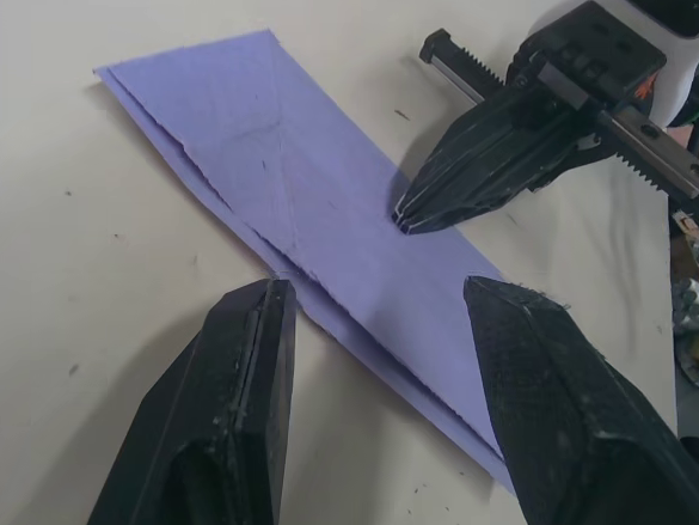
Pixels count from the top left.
the surface at (595, 394) vs the surface at (108, 339), which is further away
Answer:
surface at (108, 339)
Compare the surface at (400, 505) with the surface at (459, 199): which one is closer to the camera?
Answer:
surface at (400, 505)
How far off is the surface at (477, 199) from the surface at (145, 56) (cm)? Number only.
Answer:
10.6
how far away is the surface at (459, 199) from the surface at (400, 505)
[cm] Number only.
Answer:
8.9
Work out which of the surface at (555, 312) and the surface at (477, 199) is closer to the camera.
Answer:
surface at (555, 312)
Has the surface at (145, 56) got more than 6 centimetres of space between it and the camera? True or false?
Answer:
True
